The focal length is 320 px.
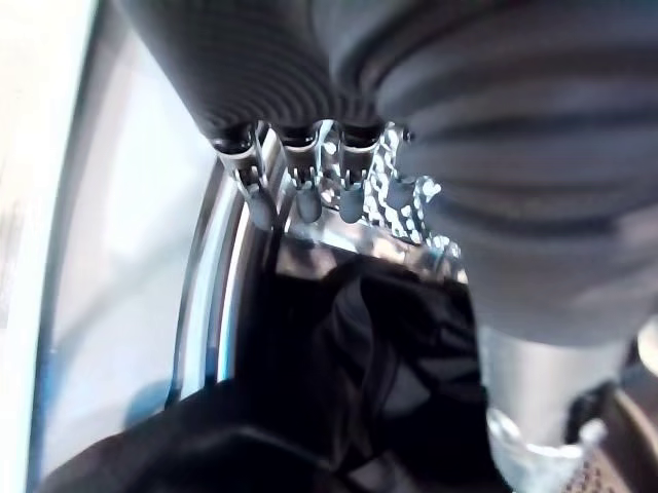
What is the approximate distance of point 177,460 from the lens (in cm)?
10.3

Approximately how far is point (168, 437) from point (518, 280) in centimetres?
11.6

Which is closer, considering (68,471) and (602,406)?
(602,406)

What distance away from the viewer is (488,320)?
0.221ft

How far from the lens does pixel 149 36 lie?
54mm

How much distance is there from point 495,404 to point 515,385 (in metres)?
0.011

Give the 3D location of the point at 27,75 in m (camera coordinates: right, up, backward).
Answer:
(-0.145, 0.089, -0.150)

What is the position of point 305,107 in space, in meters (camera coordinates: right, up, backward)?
(-0.006, 0.034, -0.070)

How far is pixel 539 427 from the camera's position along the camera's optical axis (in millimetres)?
75

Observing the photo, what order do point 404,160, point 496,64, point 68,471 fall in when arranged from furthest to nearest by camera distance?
point 68,471 > point 404,160 > point 496,64

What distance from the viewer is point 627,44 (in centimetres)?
3.5

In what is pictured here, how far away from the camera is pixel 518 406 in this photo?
74mm

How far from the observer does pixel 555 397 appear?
6.9cm

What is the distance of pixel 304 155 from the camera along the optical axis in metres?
0.133

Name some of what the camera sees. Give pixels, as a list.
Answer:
- dark laundry [338, 369]

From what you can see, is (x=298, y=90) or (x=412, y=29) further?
(x=298, y=90)

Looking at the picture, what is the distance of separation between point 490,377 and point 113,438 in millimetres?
120

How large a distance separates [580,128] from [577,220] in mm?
14
